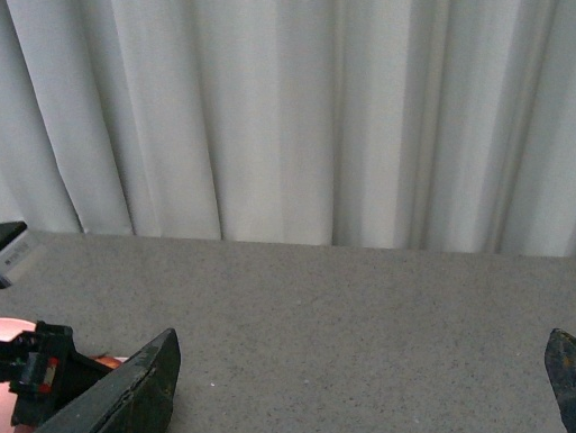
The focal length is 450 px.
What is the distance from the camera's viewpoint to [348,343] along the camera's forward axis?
494 mm

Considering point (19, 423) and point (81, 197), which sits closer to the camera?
point (19, 423)

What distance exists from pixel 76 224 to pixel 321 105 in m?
0.444

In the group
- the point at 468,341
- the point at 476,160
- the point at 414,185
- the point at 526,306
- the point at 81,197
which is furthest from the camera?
the point at 81,197

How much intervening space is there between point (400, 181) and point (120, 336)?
41.3cm

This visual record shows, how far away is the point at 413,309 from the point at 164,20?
46.4 cm

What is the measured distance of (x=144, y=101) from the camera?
606 millimetres

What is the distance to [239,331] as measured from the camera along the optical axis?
522 millimetres

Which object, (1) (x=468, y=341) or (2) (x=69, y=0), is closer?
(1) (x=468, y=341)

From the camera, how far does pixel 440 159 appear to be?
0.641m

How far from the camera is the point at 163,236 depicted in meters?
0.725

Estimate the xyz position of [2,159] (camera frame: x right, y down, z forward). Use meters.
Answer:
(-0.416, -0.083, 0.682)

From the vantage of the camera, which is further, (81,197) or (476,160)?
(81,197)

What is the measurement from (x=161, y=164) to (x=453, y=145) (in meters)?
0.414

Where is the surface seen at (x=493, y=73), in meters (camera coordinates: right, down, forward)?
(0.256, -0.178, 0.549)

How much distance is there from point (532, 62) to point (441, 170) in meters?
0.179

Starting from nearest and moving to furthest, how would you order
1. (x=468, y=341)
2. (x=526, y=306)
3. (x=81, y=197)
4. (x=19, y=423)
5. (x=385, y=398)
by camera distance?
(x=19, y=423) < (x=385, y=398) < (x=468, y=341) < (x=526, y=306) < (x=81, y=197)

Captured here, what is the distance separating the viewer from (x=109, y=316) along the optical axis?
22.01 inches

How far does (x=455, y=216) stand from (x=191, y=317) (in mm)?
405

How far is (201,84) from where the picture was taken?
61.1cm

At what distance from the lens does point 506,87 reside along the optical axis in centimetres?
54.8

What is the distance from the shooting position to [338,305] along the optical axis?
21.87 inches

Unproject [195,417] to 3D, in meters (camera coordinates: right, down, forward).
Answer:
(-0.087, 0.190, 0.418)
